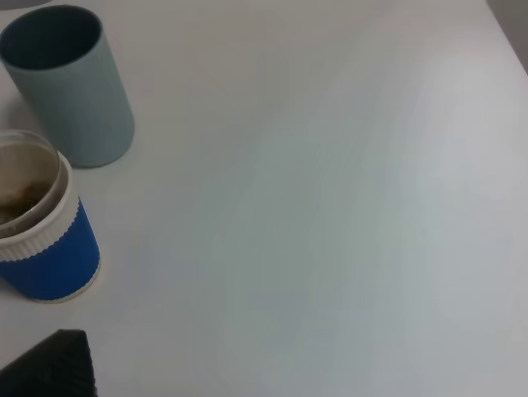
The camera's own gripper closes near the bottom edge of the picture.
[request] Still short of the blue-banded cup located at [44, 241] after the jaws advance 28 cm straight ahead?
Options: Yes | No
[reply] No
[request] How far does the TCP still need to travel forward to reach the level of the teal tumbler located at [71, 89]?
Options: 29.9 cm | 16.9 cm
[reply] 29.9 cm
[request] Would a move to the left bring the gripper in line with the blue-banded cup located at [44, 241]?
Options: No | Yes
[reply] Yes
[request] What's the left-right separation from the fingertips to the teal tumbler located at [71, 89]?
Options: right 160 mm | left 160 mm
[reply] left 160 mm
